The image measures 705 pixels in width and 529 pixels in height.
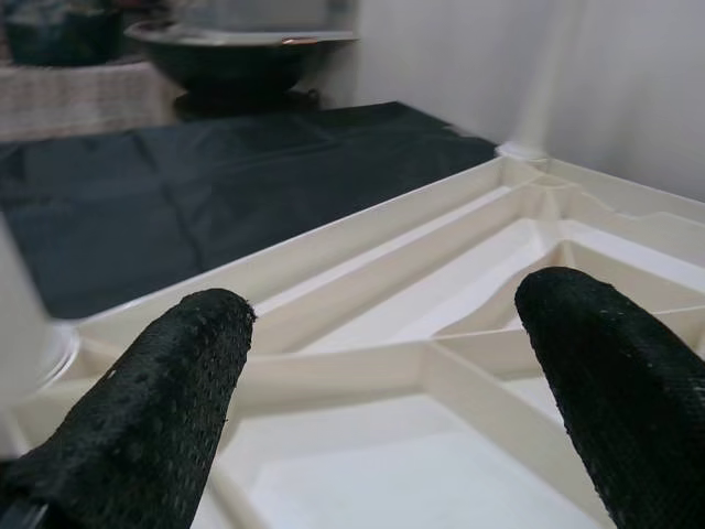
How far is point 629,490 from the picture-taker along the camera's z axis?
0.217 feet

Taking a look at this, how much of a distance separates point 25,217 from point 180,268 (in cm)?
16.7

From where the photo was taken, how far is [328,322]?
0.277 metres

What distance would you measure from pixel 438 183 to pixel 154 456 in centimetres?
34.4

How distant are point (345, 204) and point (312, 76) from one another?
57.8 cm

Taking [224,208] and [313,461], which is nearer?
[313,461]

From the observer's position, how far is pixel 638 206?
1.290ft

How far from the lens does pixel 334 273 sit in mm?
296

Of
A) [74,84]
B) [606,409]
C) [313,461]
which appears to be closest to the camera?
[606,409]

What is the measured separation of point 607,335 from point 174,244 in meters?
0.337

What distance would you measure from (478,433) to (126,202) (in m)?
0.360

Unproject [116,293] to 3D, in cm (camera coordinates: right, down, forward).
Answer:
(-16.0, 2.2, 30.2)

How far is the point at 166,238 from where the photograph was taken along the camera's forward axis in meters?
0.362

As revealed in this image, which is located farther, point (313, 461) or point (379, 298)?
point (379, 298)

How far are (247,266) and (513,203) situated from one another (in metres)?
0.259

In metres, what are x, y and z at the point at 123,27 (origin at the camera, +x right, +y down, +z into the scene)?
(-0.483, -0.491, 0.945)

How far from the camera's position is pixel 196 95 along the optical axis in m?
0.804

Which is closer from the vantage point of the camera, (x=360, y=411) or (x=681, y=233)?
(x=360, y=411)

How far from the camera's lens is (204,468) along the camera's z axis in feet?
0.248

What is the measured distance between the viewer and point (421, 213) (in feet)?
1.201

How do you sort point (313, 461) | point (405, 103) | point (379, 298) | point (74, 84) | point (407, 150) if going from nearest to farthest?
point (313, 461), point (379, 298), point (407, 150), point (405, 103), point (74, 84)

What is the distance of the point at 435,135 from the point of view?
61.2 centimetres

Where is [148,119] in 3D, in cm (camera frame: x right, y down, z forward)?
(-44.8, -30.8, 97.8)
